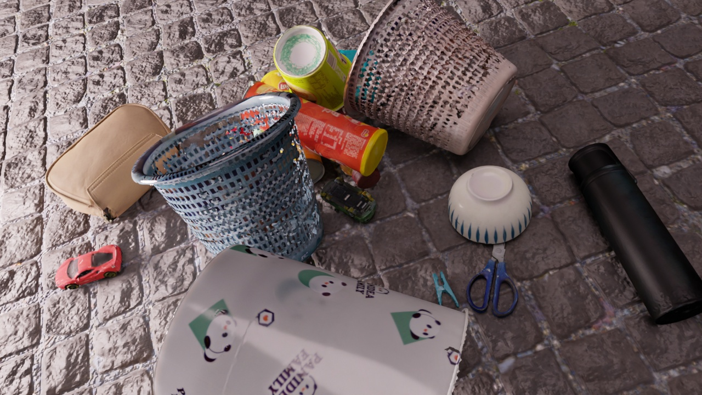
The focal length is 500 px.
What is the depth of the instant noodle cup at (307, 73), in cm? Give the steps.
Opposite edges: (277, 39), (343, 105)
True size across the line of sight ~ 14.1 cm
Apparent size = sqrt((343 - 277)**2 + (105 - 39)**2) = 93 px
Depth = focal length * true size / apparent size = 500 * 14.1 / 93 = 75.8 cm
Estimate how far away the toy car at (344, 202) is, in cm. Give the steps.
Opposite edges: (323, 186), (374, 213)
True size across the line of sight ~ 8.7 cm
Apparent size = sqrt((374 - 323)**2 + (213 - 186)**2) = 58 px
Depth = focal length * true size / apparent size = 500 * 8.7 / 58 = 75.0 cm
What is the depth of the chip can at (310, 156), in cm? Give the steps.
Opposite edges: (268, 71), (323, 176)
True size across the line of sight ~ 19.7 cm
Apparent size = sqrt((323 - 268)**2 + (176 - 71)**2) = 119 px
Depth = focal length * true size / apparent size = 500 * 19.7 / 119 = 82.8 cm
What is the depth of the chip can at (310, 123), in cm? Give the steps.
Opposite edges: (244, 97), (384, 152)
True size across the line of sight ~ 22.2 cm
Apparent size = sqrt((384 - 244)**2 + (152 - 97)**2) = 150 px
Depth = focal length * true size / apparent size = 500 * 22.2 / 150 = 74.0 cm
